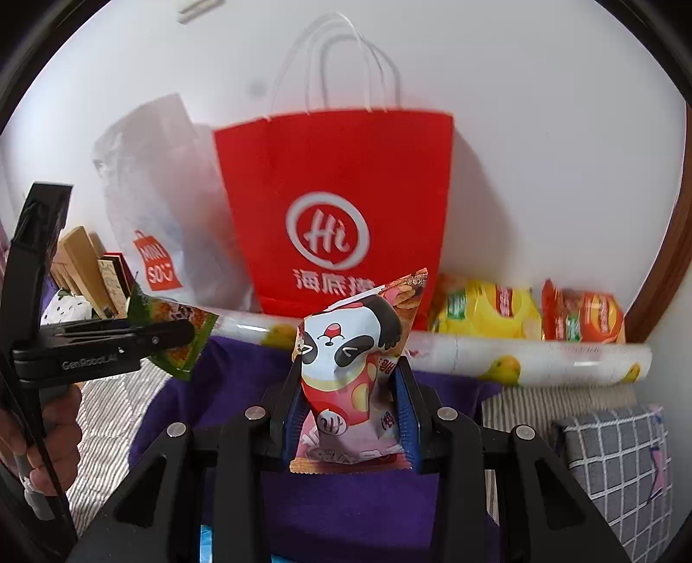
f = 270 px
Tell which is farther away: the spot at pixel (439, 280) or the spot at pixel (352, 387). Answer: spot at pixel (439, 280)
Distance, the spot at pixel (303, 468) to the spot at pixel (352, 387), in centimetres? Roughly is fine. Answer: 5
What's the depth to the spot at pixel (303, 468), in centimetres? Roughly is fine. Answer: 10
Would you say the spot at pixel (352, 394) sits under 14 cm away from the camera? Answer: Yes
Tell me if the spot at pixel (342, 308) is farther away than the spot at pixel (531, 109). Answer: No
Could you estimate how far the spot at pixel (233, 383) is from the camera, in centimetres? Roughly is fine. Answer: 29
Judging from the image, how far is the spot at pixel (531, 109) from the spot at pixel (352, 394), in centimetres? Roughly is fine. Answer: 35
